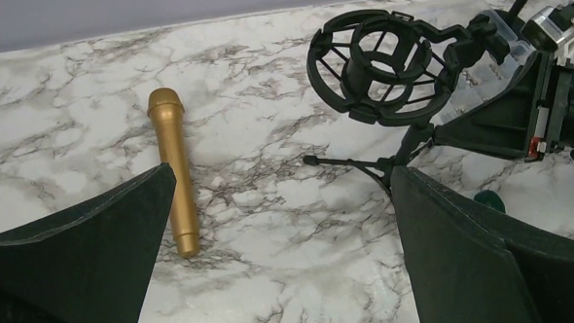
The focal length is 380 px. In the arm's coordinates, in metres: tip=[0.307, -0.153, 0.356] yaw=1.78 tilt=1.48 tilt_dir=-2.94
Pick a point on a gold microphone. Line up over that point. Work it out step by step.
Gold microphone: pixel (165, 110)
Spot straight below the gripper: (273, 315)
Gap right in the picture ≈ -0.157 m
Gap up in the picture ≈ 0.244 m
Picture right, in the arm's axes = (cos(yaw), sin(yaw)) = (cos(1.78), sin(1.78)) = (-0.208, 0.978)
Picture up, in the arm's axes = (-sin(yaw), cos(yaw)) = (-0.978, -0.208)
Move = gap right * picture right + gap up * picture up = -0.157 * (-0.208, 0.978) + 0.244 * (-0.978, -0.208) = (-0.206, -0.204) m
New position = tip + move = (0.307, -0.153) + (-0.206, -0.204) = (0.101, -0.357) m
Distance to move = sqrt((-0.206)^2 + (-0.204)^2) = 0.290 m
Lined up before the move (within 0.02 m)? 0.290 >= 0.02, so no
